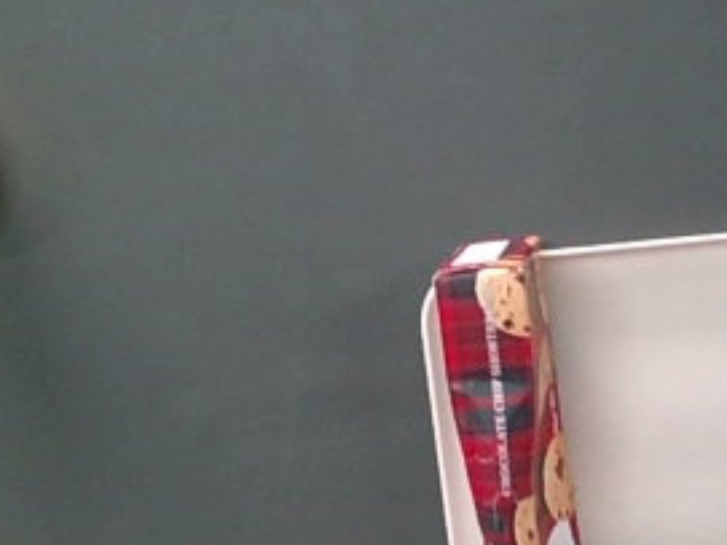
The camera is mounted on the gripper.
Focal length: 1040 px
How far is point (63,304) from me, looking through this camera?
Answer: 22.7 inches
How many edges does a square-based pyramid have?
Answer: Eight edges
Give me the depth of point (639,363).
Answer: 20.1 inches
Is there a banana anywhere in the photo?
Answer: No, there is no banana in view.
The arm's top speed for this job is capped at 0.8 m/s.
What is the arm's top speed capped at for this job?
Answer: The arm's top speed is capped at 0.8 m/s.
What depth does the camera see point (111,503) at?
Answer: 22.9 inches
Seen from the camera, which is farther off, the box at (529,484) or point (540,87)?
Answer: point (540,87)
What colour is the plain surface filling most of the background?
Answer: Dark greenish grey
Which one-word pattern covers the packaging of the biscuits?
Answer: Tartan
